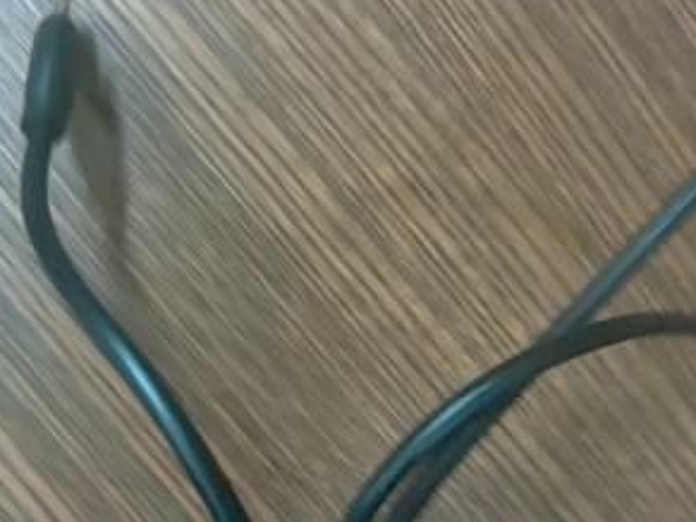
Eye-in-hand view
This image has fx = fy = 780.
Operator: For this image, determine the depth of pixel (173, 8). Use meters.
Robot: The depth is 0.137 m.
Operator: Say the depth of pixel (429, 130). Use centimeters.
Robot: That's 14.4 cm.
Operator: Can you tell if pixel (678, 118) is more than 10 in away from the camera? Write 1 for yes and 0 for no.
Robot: 0
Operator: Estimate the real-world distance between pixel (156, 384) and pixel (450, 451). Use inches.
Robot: ~2.1 in
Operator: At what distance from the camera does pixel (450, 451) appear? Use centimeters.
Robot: About 13.7 cm from the camera.
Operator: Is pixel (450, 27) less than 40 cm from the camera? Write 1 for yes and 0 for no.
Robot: 1
